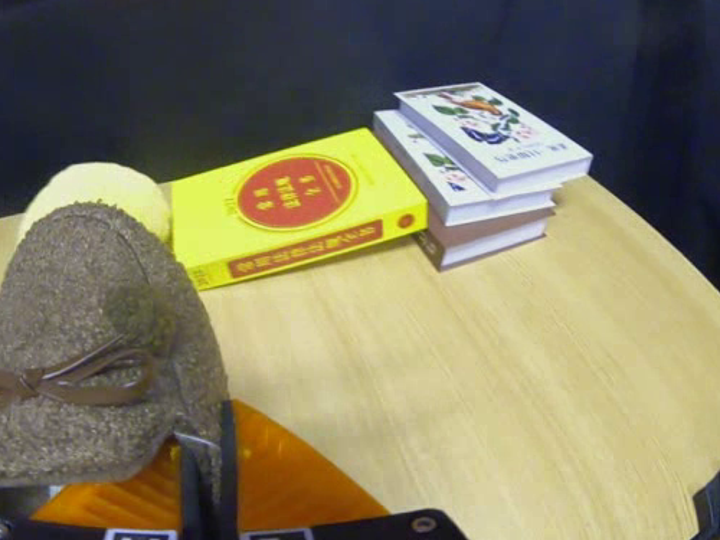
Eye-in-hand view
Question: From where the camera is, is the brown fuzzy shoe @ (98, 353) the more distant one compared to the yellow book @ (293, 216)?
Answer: no

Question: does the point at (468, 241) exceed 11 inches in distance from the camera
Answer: yes

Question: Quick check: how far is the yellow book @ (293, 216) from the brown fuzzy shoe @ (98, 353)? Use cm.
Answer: 37.3 centimetres

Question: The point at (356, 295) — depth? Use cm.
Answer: 47.5 centimetres

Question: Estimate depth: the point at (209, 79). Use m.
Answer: 0.584 metres

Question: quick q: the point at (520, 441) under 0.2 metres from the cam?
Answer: no

